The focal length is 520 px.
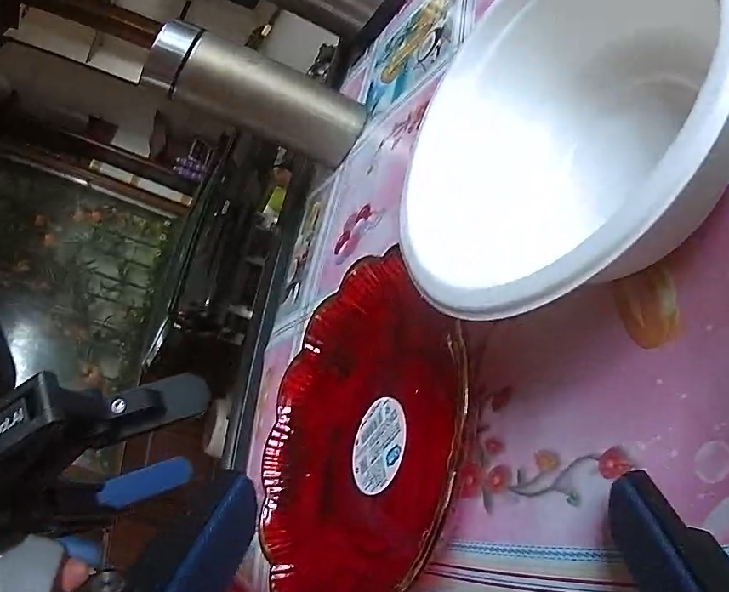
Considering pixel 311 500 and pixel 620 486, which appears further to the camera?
pixel 311 500

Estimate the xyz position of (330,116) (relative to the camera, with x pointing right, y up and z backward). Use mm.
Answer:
(-30, 145, -408)

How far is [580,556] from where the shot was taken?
0.114 meters

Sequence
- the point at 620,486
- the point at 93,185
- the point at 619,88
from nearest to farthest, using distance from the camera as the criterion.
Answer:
1. the point at 620,486
2. the point at 619,88
3. the point at 93,185

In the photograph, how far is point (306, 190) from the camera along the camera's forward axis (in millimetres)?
489

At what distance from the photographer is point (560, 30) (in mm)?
154

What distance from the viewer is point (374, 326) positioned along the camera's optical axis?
0.792 feet

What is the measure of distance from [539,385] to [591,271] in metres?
0.070

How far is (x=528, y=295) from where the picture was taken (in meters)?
0.101

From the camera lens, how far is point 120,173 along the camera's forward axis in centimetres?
329.5

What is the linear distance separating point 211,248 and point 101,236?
5.941 ft

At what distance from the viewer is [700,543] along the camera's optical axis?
0.235 feet

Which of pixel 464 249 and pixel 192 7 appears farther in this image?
pixel 192 7

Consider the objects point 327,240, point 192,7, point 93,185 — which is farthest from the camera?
point 93,185

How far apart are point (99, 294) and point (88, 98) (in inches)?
54.35

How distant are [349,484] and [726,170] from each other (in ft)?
0.655

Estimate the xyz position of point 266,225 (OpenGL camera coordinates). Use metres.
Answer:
(-0.407, 0.291, -2.139)

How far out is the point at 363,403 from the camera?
24.7 cm

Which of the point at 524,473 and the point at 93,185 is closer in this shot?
the point at 524,473

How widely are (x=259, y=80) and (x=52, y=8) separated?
308.2 cm

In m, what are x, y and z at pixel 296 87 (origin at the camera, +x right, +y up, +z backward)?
(-0.057, 0.167, -0.396)

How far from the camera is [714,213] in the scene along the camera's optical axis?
113 mm

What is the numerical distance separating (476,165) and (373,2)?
0.405 m
